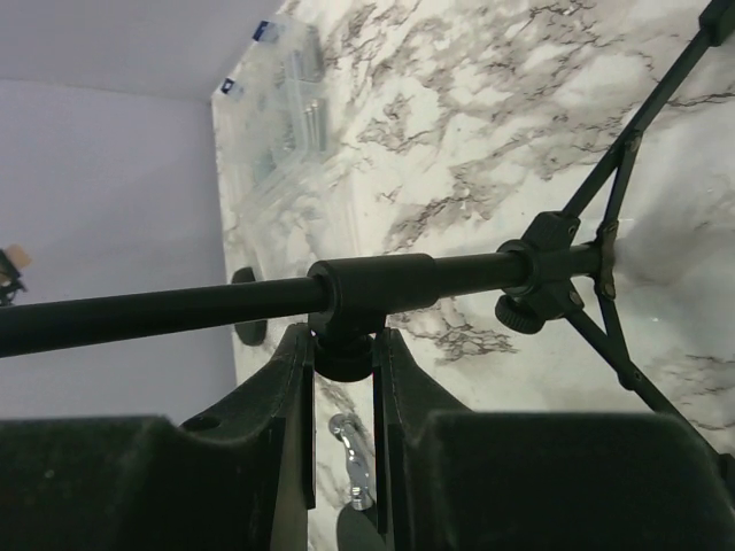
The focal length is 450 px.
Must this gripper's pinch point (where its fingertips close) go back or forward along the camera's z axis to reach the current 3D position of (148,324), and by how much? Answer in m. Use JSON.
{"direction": "back", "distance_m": 0.048}

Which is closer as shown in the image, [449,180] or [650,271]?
[650,271]

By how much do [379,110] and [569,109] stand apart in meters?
0.165

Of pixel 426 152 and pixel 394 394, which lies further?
pixel 426 152

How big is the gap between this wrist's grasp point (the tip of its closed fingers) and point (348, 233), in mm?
266

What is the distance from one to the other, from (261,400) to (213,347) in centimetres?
71.2

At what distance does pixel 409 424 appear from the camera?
70 mm

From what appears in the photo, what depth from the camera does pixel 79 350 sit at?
64.5 centimetres

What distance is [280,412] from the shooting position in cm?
7.8

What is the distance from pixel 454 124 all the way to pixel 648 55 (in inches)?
4.65

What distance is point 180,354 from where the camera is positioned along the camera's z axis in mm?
720

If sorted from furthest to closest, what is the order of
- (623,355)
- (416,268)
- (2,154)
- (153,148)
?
(153,148)
(2,154)
(623,355)
(416,268)

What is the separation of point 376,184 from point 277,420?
310 mm

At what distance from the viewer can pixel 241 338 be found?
635 mm

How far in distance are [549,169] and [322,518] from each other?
18.01 inches

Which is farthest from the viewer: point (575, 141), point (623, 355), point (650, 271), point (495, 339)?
point (495, 339)

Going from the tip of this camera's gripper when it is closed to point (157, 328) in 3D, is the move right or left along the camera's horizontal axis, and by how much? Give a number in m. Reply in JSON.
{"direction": "left", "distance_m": 0.043}

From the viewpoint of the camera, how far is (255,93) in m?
0.522

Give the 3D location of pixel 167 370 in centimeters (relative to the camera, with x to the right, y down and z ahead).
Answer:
(-32.2, 14.6, 70.9)

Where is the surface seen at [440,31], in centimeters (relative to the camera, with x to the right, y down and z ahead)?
(4.6, -16.1, 29.3)

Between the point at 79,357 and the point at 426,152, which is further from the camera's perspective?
the point at 79,357

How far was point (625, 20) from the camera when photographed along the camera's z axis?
0.201 metres

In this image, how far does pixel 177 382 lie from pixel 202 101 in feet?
1.510

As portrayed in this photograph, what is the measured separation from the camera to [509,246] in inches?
6.82

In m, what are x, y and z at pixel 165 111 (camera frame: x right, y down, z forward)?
(-0.325, -0.264, 0.712)

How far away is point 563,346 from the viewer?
24.2 cm

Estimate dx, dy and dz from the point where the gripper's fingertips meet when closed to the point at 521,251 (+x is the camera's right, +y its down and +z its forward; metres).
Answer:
(0.063, -0.029, 0.020)
